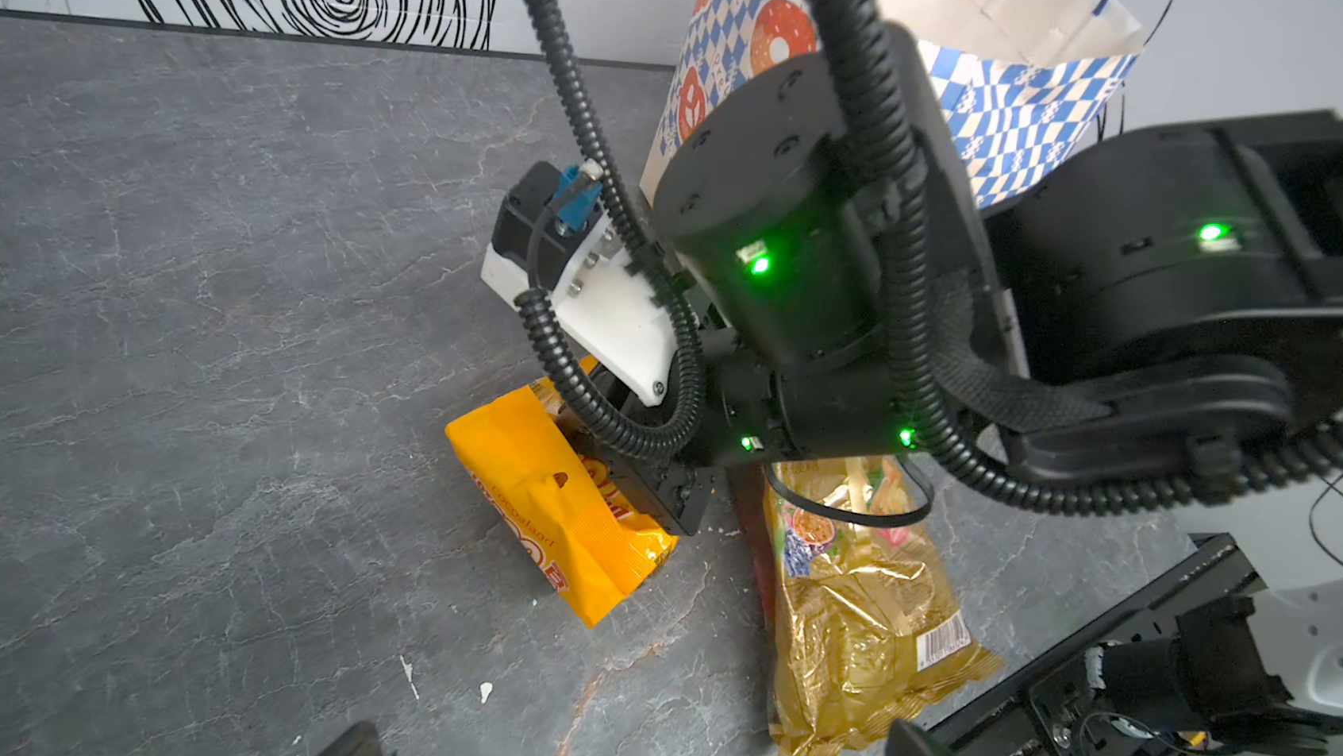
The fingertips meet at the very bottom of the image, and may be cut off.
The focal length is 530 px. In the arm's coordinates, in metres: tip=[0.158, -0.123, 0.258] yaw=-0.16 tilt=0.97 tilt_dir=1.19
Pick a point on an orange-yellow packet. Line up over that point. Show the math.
Orange-yellow packet: pixel (596, 546)
Going straight down, the gripper lands at: (498, 739)
Gap right in the picture ≈ 0.028 m
Gap up in the picture ≈ 0.077 m
Picture right, in the arm's axes = (cos(yaw), sin(yaw)) = (cos(-0.16), sin(-0.16)) = (0.987, -0.159)
Picture up, in the arm's axes = (-sin(yaw), cos(yaw)) = (0.159, 0.987)
Move = gap right · picture right + gap up · picture up = 0.028 · (0.987, -0.159) + 0.077 · (0.159, 0.987) = (0.040, 0.072) m
Goal = tip + move = (0.158, -0.123) + (0.040, 0.072) = (0.198, -0.051) m
Length of the move = √(0.040² + 0.072²) = 0.082 m
Lined up already (within 0.02 m)? 0.082 ≥ 0.02, so no
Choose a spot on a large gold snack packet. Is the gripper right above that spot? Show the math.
Large gold snack packet: pixel (876, 649)
Going straight down, the gripper lands at: (498, 739)
Gap right in the picture ≈ 0.231 m
Gap up in the picture ≈ 0.046 m
Picture right, in the arm's axes = (cos(yaw), sin(yaw)) = (cos(-0.16), sin(-0.16)) = (0.987, -0.159)
Picture up, in the arm's axes = (-sin(yaw), cos(yaw)) = (0.159, 0.987)
Move = gap right · picture right + gap up · picture up = 0.231 · (0.987, -0.159) + 0.046 · (0.159, 0.987) = (0.235, 0.009) m
Goal = tip + move = (0.158, -0.123) + (0.235, 0.009) = (0.393, -0.114) m
Length of the move = √(0.235² + 0.009²) = 0.235 m
Lined up (within 0.02 m)? 0.235 ≥ 0.02, so no
